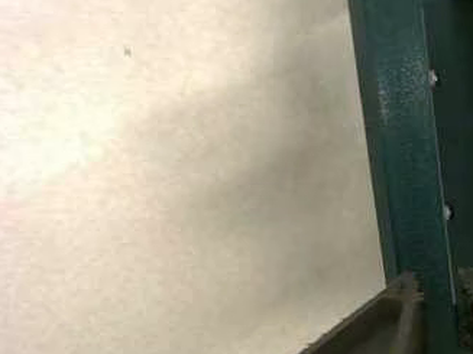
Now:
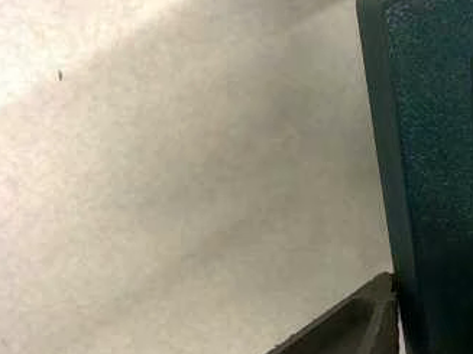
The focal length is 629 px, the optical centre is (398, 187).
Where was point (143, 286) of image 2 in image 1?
[176, 231]
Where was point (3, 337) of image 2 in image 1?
[60, 265]
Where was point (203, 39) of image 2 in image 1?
[237, 30]
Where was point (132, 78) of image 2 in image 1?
[181, 58]
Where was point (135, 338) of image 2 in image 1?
[165, 277]
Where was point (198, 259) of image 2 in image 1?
[222, 211]
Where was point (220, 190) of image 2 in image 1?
[243, 153]
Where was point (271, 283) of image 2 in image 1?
[280, 238]
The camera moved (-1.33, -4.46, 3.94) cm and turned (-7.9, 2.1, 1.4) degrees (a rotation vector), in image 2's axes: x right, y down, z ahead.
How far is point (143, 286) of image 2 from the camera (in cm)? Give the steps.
Match in image 1: (176, 231)
Lens distortion: small
Corrected for the turn = (176, 231) rotated by (7.9, -2.1, -1.4) degrees = (150, 150)
Shift in y = 150 - 286 = -136 px
Pixels from centre = 150 - 187 = -37 px
Depth = (focal length × move down - pixels from centre × move ahead) / shift = (629 × (-4.46) - (-37) × 3.94) / (-136) = (-2805.34 - (-145.78)) / (-136) = -2659.56 / (-136) = 19.6 cm
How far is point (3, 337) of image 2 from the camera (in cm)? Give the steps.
Match in image 1: (60, 265)
Lens distortion: small
Corrected for the turn = (60, 265) rotated by (7.9, -2.1, -1.4) degrees = (34, 187)
Shift in y = 187 - 337 = -150 px
Pixels from centre = 187 - 187 = 0 px
Depth = (focal length × move down - pixels from centre × move ahead) / shift = (629 × (-4.46) - 0 × 3.94) / (-150) = (-2805.34 - 0) / (-150) = -2805.34 / (-150) = 18.7 cm
